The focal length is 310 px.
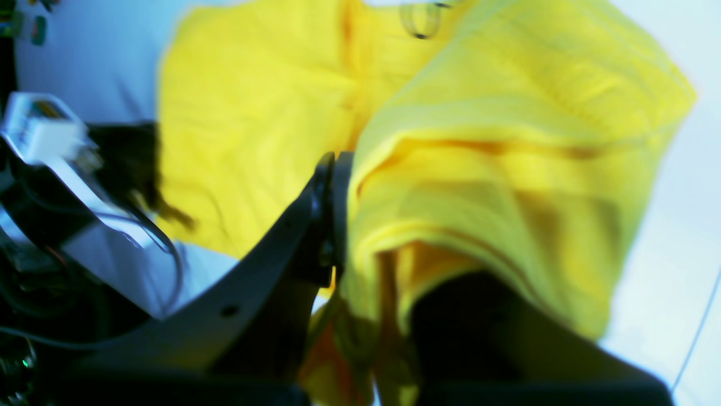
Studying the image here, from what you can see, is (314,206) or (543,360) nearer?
(543,360)

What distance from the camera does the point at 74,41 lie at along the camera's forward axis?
1.280 ft

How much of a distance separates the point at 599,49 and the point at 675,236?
3.64 inches

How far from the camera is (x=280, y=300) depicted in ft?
0.210

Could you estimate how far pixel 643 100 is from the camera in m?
0.128

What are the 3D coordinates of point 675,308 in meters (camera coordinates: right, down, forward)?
(0.150, 0.050, 0.145)

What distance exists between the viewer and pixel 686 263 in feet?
0.461

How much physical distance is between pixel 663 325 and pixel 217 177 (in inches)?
12.20

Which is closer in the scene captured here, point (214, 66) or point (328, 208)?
point (328, 208)

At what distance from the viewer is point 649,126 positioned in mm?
129

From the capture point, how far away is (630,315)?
153mm

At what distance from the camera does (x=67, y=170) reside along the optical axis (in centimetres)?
23.9

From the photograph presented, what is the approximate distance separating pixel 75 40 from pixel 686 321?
633 millimetres

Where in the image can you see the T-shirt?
[507,141]

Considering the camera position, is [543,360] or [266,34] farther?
[266,34]

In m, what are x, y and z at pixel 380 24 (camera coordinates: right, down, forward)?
(0.012, -0.110, 0.190)

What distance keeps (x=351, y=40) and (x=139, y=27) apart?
0.257 metres

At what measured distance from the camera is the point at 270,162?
24.4cm
